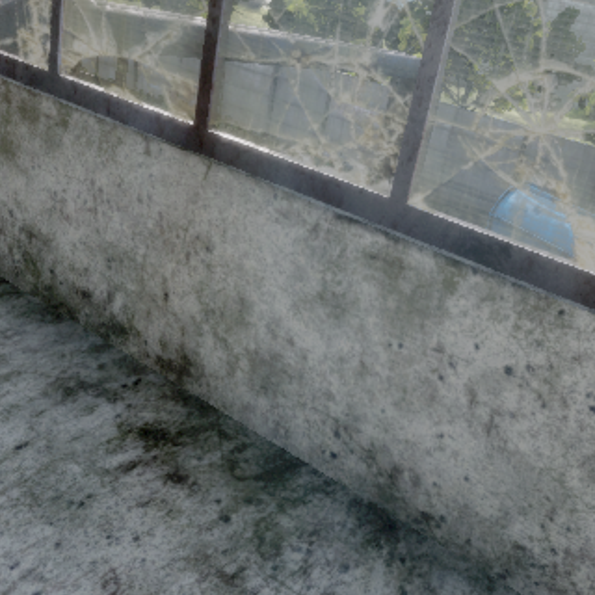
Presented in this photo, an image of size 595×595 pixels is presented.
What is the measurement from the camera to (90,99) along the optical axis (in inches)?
84.1

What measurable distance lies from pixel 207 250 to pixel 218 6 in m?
0.73

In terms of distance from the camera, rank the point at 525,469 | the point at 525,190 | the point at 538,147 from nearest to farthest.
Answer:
1. the point at 525,469
2. the point at 525,190
3. the point at 538,147

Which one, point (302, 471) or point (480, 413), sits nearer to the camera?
point (480, 413)

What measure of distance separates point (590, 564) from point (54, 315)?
201 cm

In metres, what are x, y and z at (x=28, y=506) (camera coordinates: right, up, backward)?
(-0.63, -0.49, -1.71)

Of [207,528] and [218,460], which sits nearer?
[207,528]

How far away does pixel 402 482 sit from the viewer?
5.69 ft

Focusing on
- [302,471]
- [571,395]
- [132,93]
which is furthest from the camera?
[132,93]

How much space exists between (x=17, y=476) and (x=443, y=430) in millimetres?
1112

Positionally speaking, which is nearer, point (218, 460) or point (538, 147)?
point (218, 460)

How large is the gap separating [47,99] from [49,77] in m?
0.08

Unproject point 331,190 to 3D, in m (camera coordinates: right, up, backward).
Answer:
(0.10, 0.30, -1.64)

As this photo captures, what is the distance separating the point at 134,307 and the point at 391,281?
105cm

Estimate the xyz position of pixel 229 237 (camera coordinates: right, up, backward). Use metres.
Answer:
(-0.19, 0.20, -1.88)

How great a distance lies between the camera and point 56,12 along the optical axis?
83.6 inches

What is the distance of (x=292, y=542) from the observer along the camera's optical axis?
168cm

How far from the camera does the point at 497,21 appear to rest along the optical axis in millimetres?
21360

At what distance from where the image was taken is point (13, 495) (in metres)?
1.73

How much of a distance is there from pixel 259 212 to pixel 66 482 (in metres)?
0.86

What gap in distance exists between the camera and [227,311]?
197 cm

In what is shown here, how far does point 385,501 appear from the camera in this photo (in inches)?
70.5

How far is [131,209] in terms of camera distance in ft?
6.96
